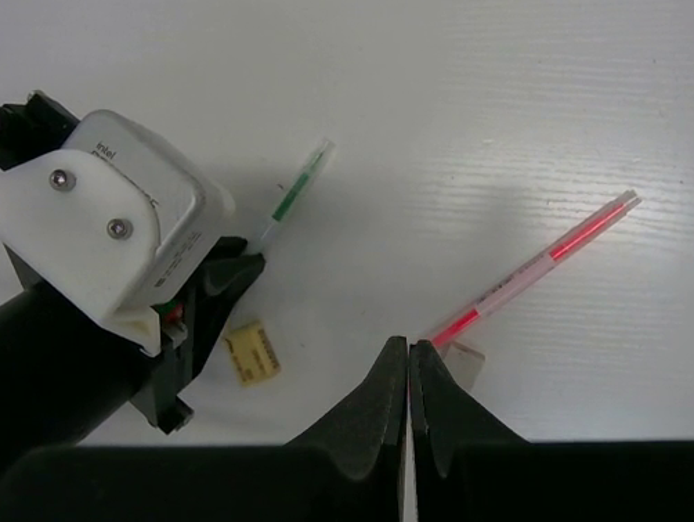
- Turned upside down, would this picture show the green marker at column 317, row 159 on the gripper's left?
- no
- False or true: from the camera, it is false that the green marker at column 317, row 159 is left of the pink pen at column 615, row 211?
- false
